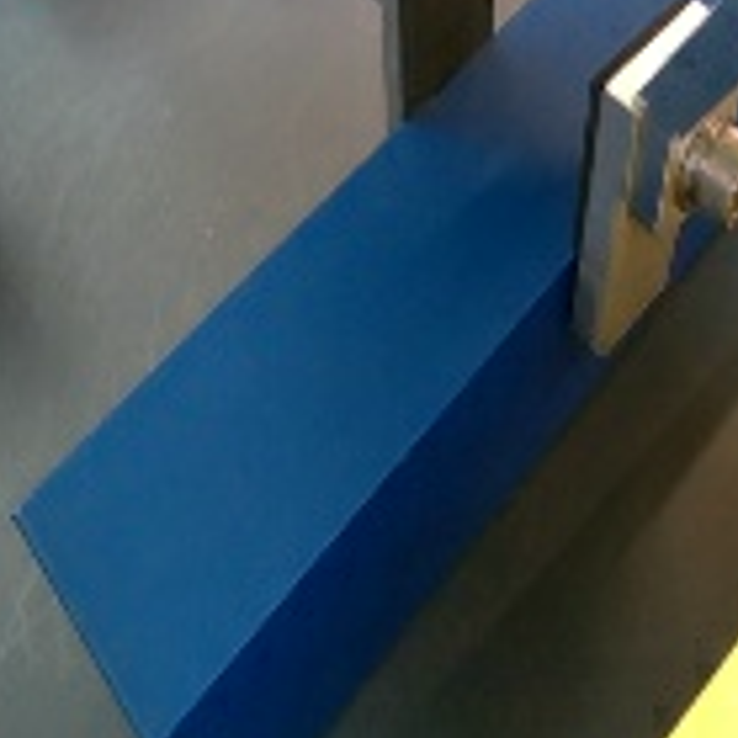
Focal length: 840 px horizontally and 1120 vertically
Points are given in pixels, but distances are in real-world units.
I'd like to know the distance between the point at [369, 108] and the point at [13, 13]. 111 mm.
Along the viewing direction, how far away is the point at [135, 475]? 139 mm.
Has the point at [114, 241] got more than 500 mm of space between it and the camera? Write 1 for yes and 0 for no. 0
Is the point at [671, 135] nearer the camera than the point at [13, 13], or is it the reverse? The point at [671, 135].
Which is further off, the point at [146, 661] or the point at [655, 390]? The point at [655, 390].
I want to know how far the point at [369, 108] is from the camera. 208 mm.
